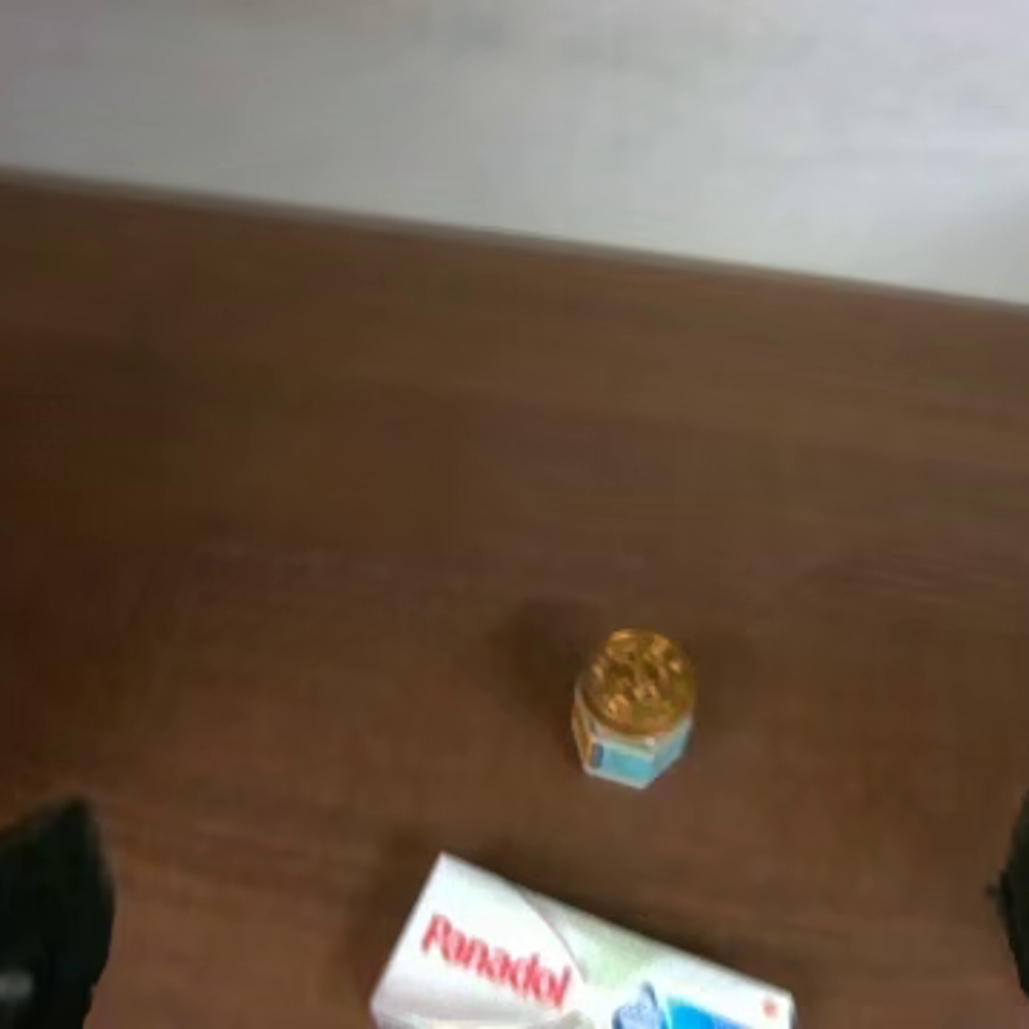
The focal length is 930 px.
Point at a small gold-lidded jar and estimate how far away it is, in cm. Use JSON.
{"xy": [635, 684], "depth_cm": 33.1}
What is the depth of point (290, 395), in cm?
50.0
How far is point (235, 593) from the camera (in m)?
0.412
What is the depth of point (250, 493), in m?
0.453
